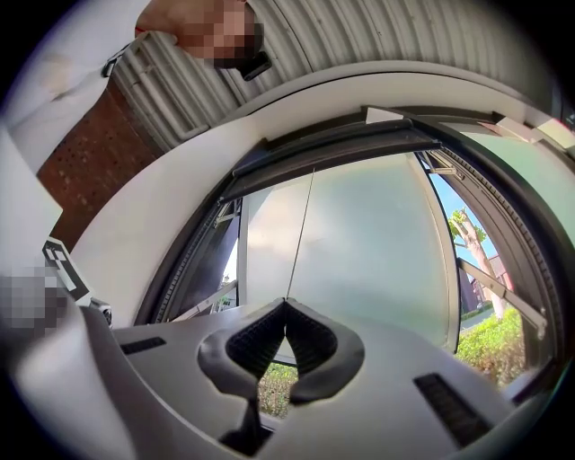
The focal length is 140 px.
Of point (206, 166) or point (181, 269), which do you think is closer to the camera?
point (181, 269)

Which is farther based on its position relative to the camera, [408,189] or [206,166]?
[206,166]

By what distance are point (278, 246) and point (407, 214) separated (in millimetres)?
495

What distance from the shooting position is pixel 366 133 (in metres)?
0.406

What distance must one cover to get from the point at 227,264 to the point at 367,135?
0.783 metres

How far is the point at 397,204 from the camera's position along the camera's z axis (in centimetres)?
39.7

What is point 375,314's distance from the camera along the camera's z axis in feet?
1.112

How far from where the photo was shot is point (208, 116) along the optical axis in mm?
1147

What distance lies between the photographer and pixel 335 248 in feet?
1.488

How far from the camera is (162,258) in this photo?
335 mm

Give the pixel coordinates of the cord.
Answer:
(302, 228)

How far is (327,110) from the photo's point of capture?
0.851m

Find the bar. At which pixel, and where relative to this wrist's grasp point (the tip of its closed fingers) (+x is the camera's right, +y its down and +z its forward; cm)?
(322, 148), offset (14.9, -38.7, 37.9)

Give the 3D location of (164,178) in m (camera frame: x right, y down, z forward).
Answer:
(-0.427, -0.187, 0.359)

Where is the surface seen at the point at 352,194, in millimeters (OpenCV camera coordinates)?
(248, -142, 478)

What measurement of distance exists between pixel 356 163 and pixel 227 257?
69.1 centimetres

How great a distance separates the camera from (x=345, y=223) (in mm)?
462

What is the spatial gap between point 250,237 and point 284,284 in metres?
0.262

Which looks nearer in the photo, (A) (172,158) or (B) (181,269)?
(B) (181,269)
